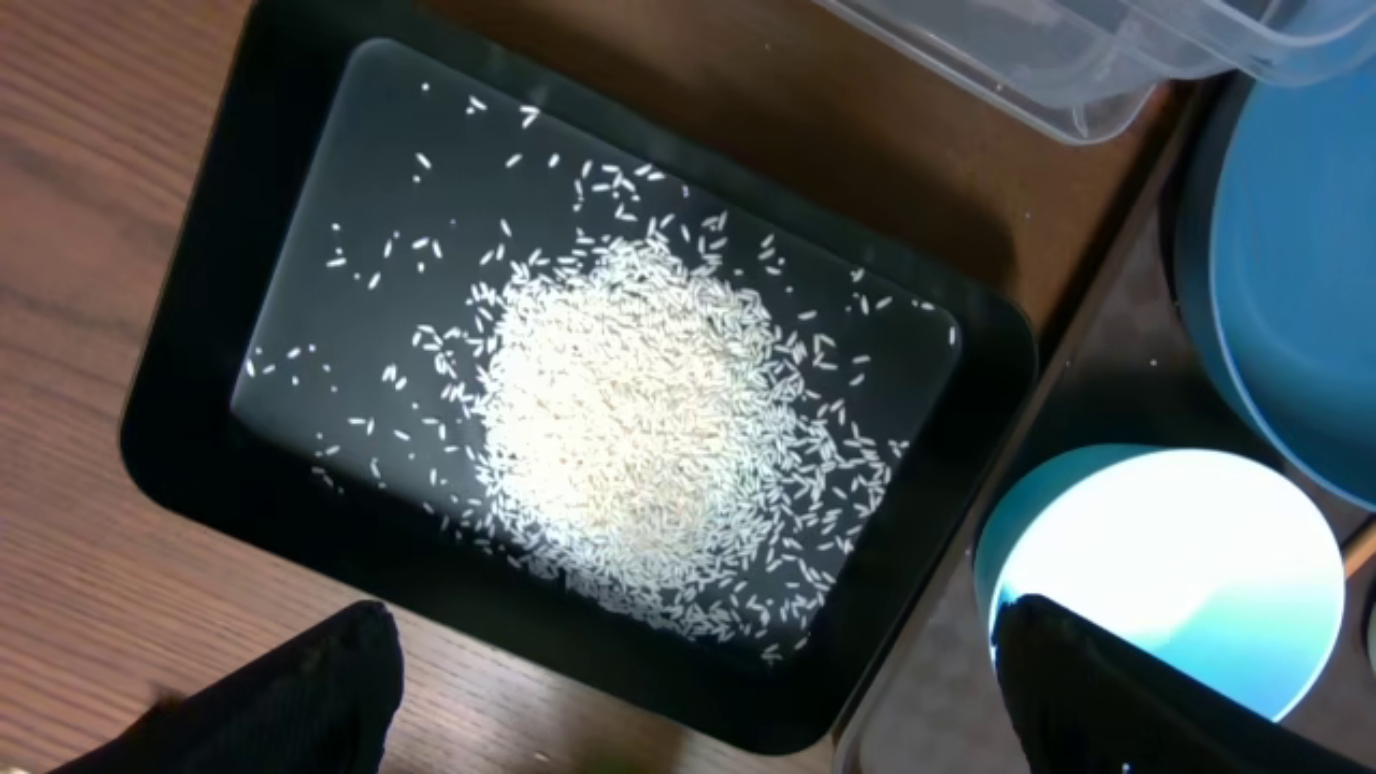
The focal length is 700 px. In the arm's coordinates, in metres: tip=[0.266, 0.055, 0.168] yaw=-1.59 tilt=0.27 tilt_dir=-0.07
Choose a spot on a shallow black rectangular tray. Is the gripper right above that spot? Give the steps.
Shallow black rectangular tray: pixel (207, 469)
Where the gripper would land: (684, 395)
Offset right in the image ≈ -0.178 m
Offset up in the image ≈ -0.028 m
Image right, in the arm's axes = (cos(yaw), sin(yaw)) = (cos(-1.59), sin(-1.59)) = (-0.019, -1.000)
Image up, in the arm's axes = (-sin(yaw), cos(yaw)) = (1.000, -0.019)
Move = offset right × image right + offset up × image up = -0.178 × (-0.019, -1.000) + (-0.028) × (1.000, -0.019) = (-0.025, 0.179) m
Goal = tip + move = (0.266, 0.055) + (-0.025, 0.179) = (0.241, 0.234) m
Distance to move = √((-0.025)² + 0.179²) = 0.181 m
Lined up (within 0.02 m)? 0.181 ≥ 0.02, so no
